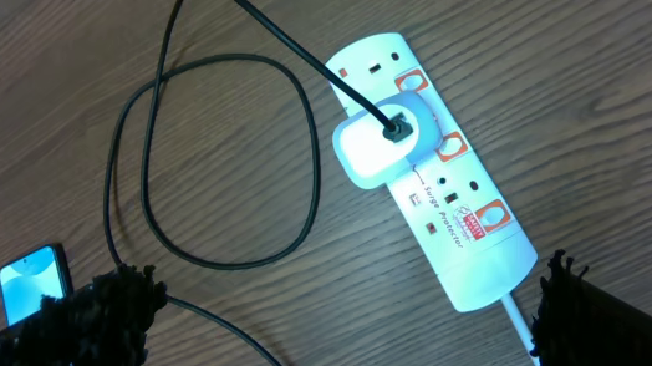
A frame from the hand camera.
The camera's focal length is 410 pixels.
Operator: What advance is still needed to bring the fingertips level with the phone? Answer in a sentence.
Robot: In the gripper's forward direction, the gap from the tips to the phone measures 222mm.
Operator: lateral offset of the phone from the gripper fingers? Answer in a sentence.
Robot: The left-right offset of the phone with respect to the end effector is 304mm to the left.
